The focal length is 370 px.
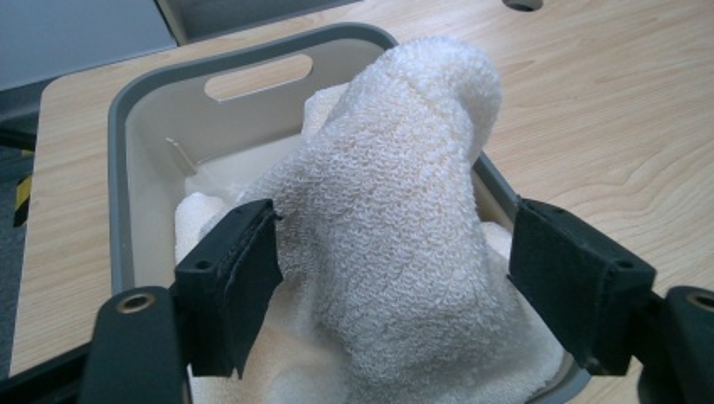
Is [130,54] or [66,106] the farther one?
[130,54]

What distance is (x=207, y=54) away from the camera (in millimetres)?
403

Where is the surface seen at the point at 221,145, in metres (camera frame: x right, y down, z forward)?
(-0.113, -0.047, 0.306)

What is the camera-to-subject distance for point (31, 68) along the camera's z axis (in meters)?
1.191

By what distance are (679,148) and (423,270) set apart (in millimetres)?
354

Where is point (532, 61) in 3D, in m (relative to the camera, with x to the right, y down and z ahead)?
(0.187, -0.147, 0.381)

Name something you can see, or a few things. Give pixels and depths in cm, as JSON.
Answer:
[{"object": "grey plastic basket", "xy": [127, 177], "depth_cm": 20.7}, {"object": "white terry towel", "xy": [396, 228], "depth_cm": 8.5}]

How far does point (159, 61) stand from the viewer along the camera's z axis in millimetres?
399

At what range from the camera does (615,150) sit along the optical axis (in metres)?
0.311

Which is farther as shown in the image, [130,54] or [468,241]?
[130,54]

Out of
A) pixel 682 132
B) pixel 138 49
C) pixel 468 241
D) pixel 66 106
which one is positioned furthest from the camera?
pixel 138 49

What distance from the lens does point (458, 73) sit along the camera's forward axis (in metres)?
0.104

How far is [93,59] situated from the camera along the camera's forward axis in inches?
49.25

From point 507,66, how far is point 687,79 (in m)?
0.174

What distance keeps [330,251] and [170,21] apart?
1.467 m

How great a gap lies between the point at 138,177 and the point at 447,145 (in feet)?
0.671

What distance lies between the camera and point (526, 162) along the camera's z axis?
30.7 cm

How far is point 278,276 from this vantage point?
9.8cm
